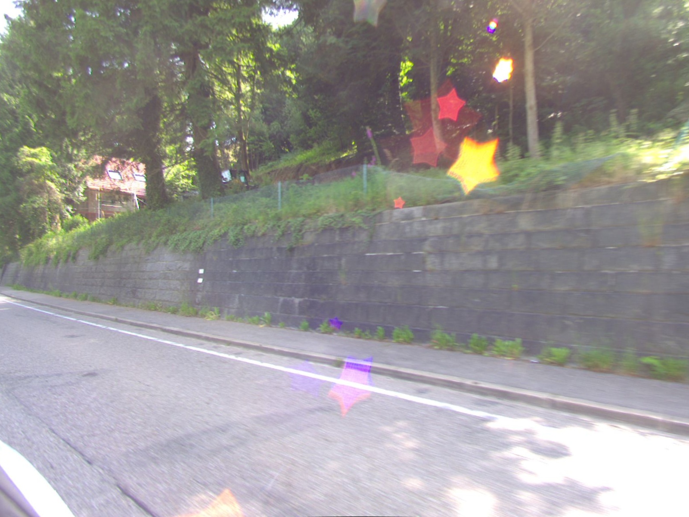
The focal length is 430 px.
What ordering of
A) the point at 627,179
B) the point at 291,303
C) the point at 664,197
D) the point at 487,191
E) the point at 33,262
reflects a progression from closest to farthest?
the point at 664,197, the point at 627,179, the point at 487,191, the point at 291,303, the point at 33,262

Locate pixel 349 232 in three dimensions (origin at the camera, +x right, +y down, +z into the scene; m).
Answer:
(0.12, -0.54, 8.89)

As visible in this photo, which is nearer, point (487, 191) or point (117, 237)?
point (487, 191)

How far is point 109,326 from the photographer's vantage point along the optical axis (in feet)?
42.4

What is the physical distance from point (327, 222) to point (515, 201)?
415cm

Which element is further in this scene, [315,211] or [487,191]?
[315,211]

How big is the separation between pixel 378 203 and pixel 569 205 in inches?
148

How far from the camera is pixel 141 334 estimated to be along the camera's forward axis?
36.1 feet

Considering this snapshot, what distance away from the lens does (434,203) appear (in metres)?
7.73

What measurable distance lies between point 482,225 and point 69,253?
81.1 feet

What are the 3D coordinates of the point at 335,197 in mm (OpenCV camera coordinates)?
(-210, -1410, 10133)

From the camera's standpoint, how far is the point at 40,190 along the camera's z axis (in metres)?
36.7

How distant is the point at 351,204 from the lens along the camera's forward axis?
9080mm

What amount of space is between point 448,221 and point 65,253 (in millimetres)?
24418

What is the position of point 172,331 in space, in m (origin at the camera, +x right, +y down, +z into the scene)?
(-4.15, 1.71, 10.57)

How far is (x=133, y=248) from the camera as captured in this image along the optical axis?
55.9 feet

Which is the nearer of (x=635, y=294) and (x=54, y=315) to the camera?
(x=635, y=294)

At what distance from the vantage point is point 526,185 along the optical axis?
6.56 meters

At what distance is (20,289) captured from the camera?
3667 centimetres

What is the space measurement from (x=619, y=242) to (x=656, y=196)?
70 centimetres

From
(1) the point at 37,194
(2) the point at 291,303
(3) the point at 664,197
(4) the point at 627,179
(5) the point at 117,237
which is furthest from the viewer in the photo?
(1) the point at 37,194

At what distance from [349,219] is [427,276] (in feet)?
7.50

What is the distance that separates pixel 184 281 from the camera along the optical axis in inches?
529
